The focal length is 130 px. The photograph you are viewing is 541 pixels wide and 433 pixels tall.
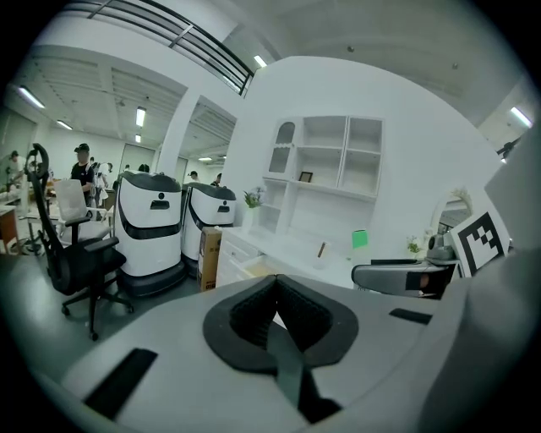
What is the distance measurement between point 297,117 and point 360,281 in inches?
54.27

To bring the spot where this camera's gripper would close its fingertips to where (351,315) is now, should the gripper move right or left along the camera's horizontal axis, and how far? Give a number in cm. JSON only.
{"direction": "right", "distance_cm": 3.2}

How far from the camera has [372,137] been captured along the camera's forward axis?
893 millimetres

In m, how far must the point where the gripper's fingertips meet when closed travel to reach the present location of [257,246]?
0.718

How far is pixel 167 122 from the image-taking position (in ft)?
7.221

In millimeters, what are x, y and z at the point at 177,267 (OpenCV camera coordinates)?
(-958, 529, 1050)

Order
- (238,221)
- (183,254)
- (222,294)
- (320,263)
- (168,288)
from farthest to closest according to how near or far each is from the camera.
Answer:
(238,221) → (183,254) → (168,288) → (320,263) → (222,294)

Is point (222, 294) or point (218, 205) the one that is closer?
point (222, 294)

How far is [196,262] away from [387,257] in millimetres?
1871

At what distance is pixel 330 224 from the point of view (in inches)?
44.16

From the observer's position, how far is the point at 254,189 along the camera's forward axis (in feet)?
2.918

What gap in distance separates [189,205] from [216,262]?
67.5 cm

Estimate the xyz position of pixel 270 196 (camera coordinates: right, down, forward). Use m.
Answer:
(-0.031, -0.199, 1.379)

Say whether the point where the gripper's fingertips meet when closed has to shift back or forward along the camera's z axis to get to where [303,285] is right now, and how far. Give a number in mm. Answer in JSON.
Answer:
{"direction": "back", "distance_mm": 23}

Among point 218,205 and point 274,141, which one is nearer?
point 274,141

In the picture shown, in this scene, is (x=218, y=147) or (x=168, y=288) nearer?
(x=168, y=288)

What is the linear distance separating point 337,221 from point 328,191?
0.950 feet

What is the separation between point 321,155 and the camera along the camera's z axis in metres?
1.080

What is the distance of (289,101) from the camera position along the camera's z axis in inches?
53.13

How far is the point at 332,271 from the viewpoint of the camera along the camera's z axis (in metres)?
0.666

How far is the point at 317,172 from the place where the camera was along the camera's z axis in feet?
3.923

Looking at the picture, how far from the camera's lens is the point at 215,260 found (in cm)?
113.0

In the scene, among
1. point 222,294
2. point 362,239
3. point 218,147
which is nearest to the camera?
point 222,294

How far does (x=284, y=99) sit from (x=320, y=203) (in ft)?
4.970

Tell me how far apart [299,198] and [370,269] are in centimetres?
121.6

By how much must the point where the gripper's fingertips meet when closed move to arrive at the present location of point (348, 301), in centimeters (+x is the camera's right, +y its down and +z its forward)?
(3.7, -0.2, -4.9)

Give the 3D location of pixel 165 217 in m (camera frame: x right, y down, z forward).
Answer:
(-0.902, 0.025, 0.886)
